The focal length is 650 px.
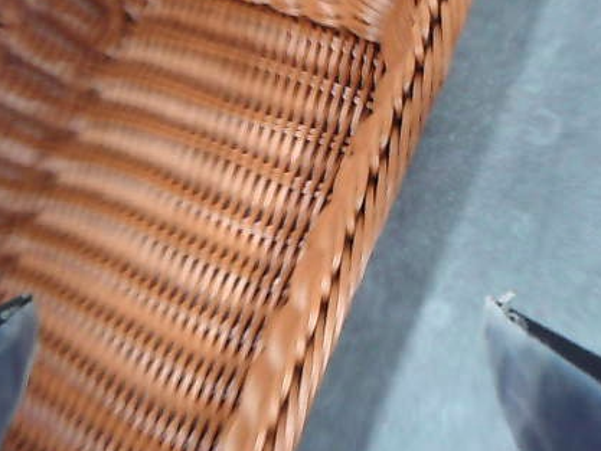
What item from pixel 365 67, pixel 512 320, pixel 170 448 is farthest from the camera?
pixel 365 67

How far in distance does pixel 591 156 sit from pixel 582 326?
0.206 ft

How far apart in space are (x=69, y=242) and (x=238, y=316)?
8.7 cm

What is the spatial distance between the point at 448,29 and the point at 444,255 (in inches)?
3.55

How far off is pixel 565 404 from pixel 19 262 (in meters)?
0.262

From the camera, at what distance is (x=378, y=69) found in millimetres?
264

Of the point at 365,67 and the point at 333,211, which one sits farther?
the point at 365,67

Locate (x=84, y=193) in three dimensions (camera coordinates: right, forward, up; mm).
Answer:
(-98, 291, 14)

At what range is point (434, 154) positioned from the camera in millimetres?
262

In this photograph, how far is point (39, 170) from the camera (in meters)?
0.286

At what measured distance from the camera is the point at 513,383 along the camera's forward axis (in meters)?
0.100

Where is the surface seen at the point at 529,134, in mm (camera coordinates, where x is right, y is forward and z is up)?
(88, 254, 35)

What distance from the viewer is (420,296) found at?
257 millimetres

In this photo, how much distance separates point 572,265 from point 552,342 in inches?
6.56

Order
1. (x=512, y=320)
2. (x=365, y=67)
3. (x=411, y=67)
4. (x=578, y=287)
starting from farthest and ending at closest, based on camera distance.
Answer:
(x=365, y=67), (x=578, y=287), (x=411, y=67), (x=512, y=320)

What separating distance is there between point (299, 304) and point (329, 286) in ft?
0.035

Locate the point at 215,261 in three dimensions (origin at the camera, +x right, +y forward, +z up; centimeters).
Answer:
(-3.5, 27.0, -1.5)

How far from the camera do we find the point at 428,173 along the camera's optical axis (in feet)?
0.857

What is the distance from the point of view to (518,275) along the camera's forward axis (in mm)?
249

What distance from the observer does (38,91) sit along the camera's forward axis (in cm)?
27.1

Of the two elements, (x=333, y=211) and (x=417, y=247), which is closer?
(x=333, y=211)

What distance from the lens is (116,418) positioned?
83 millimetres

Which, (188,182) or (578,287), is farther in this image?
(188,182)
